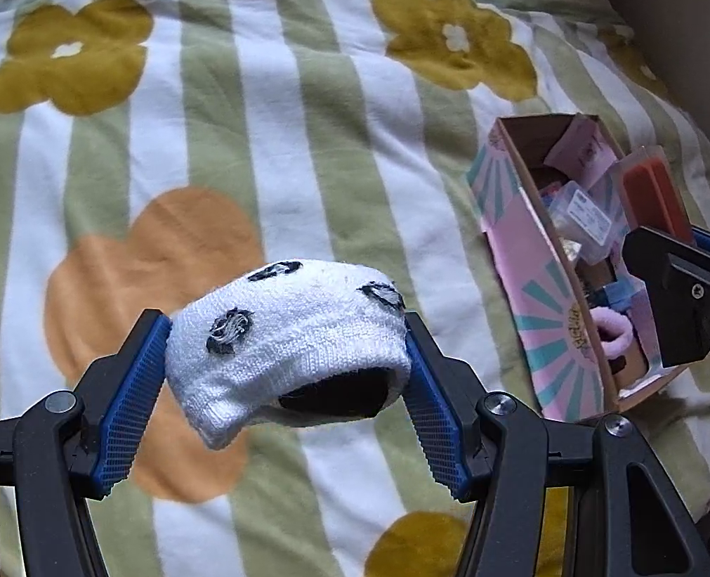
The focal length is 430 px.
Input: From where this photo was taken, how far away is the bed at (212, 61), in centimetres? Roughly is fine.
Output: approximately 45 cm
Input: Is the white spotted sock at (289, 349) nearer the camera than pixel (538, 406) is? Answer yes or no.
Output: yes
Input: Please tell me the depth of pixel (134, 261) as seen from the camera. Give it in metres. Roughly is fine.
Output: approximately 0.37 m
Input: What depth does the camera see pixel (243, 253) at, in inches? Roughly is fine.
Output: approximately 16 in
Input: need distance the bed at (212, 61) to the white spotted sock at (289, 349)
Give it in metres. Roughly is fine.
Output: approximately 0.48 m
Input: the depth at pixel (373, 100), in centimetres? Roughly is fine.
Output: approximately 47 cm
